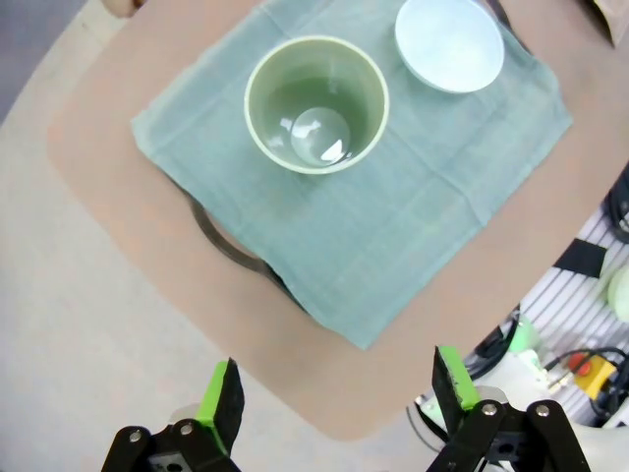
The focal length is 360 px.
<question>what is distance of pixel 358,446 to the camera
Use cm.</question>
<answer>Depth: 135.3 centimetres.</answer>
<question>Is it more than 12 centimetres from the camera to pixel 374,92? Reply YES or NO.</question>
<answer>YES</answer>
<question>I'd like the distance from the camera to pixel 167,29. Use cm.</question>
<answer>That's 34.8 centimetres.</answer>
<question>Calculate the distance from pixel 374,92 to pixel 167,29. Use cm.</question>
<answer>I'd say 29.4 centimetres.</answer>
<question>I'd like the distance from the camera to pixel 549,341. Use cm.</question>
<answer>Approximately 53.9 centimetres.</answer>
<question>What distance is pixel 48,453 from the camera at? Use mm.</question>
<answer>Somewhere near 1438 millimetres.</answer>
